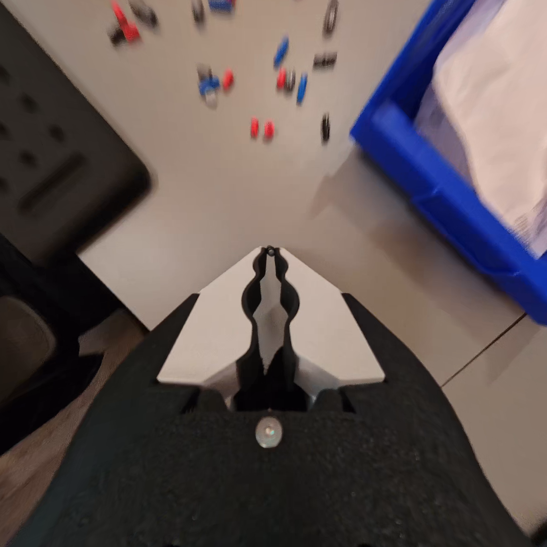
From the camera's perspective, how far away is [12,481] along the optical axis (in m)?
0.86

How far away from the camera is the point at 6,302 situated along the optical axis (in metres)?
0.19

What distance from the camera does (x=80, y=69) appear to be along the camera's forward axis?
0.519 ft

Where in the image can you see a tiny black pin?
(270,251)

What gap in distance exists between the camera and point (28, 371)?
0.19 meters

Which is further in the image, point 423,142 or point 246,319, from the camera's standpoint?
point 423,142

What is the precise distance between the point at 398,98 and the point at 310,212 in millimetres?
90

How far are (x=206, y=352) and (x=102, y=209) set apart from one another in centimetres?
14.2

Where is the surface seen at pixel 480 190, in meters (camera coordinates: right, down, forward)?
(0.130, -0.053, 0.145)

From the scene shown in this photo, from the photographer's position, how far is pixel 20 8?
0.15m

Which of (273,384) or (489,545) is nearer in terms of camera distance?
(489,545)

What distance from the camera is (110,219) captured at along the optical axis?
0.17m

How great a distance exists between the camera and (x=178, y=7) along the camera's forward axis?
16.0cm

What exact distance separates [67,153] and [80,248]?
0.06m

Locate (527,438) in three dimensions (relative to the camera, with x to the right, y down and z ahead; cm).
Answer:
(24.0, 15.6, 21.6)

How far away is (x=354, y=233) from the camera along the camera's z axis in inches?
7.32

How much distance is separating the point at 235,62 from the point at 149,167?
9.8cm

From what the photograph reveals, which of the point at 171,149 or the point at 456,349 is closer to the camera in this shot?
the point at 171,149
